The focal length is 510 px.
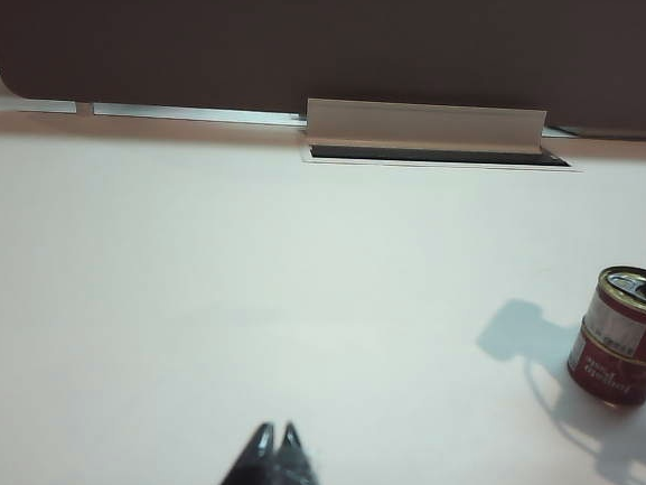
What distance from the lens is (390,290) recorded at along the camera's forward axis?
42.1 centimetres

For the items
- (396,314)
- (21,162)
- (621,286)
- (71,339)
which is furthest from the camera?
(21,162)

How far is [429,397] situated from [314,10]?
57.1 cm

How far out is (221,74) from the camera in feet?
2.44

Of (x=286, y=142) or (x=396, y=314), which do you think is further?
(x=286, y=142)

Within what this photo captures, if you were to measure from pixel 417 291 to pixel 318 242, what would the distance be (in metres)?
0.11

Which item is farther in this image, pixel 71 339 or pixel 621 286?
pixel 71 339

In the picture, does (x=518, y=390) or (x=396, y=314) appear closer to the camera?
(x=518, y=390)

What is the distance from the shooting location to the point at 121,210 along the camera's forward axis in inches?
19.94

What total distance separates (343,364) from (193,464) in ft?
0.37

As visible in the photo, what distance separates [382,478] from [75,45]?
697 mm

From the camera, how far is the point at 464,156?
2.423 ft

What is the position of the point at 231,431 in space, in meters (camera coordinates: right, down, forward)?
(-0.051, 0.106, 0.287)

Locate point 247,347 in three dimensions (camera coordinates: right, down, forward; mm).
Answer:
(-51, 72, 348)

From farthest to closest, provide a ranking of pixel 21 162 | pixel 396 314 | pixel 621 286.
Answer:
pixel 21 162 > pixel 396 314 > pixel 621 286

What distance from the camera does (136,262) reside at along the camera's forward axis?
0.43 meters

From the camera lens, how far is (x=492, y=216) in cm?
56.2

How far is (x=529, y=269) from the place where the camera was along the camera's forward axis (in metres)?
0.47

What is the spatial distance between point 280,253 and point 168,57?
1.385 feet

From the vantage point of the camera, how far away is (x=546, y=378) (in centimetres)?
34.5

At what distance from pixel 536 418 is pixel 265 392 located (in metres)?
0.17

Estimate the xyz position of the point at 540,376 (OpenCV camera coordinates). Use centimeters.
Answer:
(14.7, 9.1, 34.5)

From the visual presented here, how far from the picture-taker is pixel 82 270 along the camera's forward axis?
411mm
